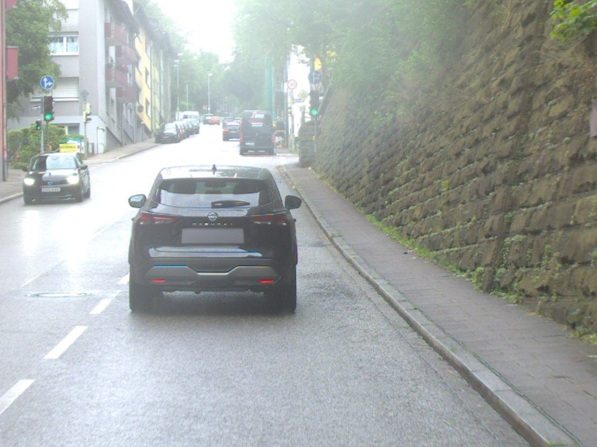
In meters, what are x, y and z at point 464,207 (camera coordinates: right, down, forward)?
(2.44, -0.23, 26.87)

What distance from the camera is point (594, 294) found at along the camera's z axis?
1604cm

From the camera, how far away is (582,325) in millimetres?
16357

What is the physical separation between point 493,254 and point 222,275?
5.54 meters

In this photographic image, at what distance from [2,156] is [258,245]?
46.5m

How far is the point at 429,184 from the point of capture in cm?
3237

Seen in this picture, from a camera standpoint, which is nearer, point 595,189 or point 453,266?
point 595,189

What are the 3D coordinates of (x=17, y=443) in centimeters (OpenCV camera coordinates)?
(-171, 133, 1103)

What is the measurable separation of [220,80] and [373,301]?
451 centimetres

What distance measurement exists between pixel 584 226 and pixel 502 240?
4293mm

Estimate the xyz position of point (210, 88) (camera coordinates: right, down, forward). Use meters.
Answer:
(-0.91, -1.38, 18.74)

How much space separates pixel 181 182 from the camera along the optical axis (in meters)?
18.9

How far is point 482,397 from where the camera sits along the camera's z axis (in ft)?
42.7

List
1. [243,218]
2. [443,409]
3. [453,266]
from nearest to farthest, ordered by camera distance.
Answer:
[443,409], [243,218], [453,266]

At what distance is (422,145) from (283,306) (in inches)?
652

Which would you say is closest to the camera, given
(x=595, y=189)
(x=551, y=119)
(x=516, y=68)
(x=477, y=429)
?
(x=477, y=429)

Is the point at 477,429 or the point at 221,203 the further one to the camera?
the point at 221,203

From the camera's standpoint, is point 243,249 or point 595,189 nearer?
point 595,189

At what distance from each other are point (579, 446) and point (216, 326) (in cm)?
875

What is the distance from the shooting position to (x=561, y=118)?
64.9 feet

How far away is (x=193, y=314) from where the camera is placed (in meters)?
18.7

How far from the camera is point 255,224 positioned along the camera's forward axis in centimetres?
1878

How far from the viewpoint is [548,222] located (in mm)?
19385
